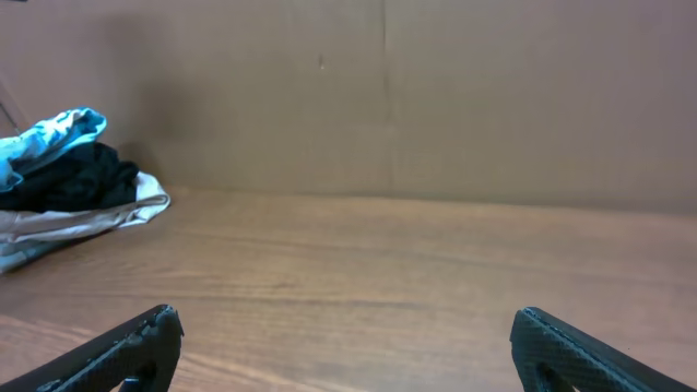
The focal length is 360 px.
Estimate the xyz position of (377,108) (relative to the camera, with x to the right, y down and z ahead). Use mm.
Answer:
(47, -141, 574)

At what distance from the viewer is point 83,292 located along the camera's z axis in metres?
0.471

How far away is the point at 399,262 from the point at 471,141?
0.235 meters

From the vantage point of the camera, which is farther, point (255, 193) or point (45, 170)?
point (255, 193)

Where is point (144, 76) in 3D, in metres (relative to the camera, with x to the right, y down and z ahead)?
(-0.376, -0.220, 0.646)

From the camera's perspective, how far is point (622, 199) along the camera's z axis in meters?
0.552

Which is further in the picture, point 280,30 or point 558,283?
point 280,30

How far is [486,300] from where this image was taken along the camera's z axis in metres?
0.404

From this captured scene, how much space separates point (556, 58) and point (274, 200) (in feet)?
1.661

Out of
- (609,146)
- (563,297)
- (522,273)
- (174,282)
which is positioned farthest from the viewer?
(609,146)

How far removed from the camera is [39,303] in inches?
17.98

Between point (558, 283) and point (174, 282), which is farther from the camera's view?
point (174, 282)

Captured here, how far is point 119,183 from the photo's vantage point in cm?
61.3

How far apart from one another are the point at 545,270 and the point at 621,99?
0.867 feet

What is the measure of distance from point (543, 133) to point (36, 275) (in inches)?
30.79

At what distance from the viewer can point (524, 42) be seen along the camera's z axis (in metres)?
0.480

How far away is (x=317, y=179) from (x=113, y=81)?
0.435 m

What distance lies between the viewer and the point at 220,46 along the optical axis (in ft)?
1.906

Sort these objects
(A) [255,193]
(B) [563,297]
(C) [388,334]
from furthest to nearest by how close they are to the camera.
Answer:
1. (A) [255,193]
2. (B) [563,297]
3. (C) [388,334]

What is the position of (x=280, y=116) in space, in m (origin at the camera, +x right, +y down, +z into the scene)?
(-0.120, -0.140, 0.620)

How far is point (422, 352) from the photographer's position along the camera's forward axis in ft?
1.145

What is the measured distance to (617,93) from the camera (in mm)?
484

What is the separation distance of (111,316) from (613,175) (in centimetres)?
72.3
